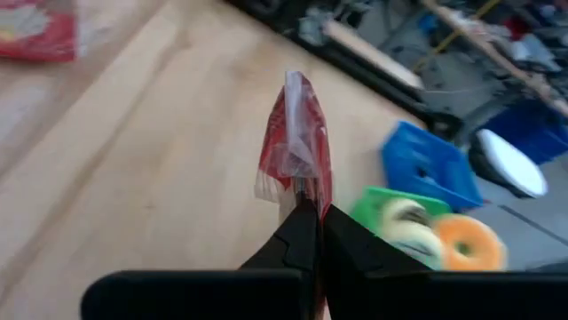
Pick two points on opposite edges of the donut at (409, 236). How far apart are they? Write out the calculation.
Actual size ≈ 6.1 cm
Opposite edges: (390, 225), (443, 256)
Apparent size = √((443 − 390)² + (256 − 225)²) = 61 px
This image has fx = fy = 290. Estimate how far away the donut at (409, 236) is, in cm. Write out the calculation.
Distance = focal length × actual size / apparent size = 290 × 6.1 / 61 = 29.0 cm
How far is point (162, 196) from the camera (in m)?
0.263
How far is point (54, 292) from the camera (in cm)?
19.3
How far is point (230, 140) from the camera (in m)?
0.335
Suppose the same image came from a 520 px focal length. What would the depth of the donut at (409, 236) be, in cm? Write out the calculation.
Distance = focal length × actual size / apparent size = 520 × 6.1 / 61 = 52.0 cm
